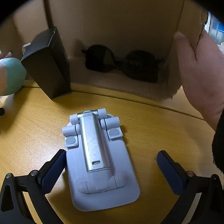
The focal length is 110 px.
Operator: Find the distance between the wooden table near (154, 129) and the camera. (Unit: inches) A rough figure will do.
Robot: 5 inches
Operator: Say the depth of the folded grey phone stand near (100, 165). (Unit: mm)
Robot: 81 millimeters
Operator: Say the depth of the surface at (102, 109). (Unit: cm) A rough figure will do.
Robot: 12 centimeters
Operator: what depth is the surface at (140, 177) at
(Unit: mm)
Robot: 93 millimeters
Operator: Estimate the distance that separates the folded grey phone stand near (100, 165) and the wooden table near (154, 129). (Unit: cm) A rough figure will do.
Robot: 8 centimeters
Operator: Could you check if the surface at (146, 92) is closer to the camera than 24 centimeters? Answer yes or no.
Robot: yes
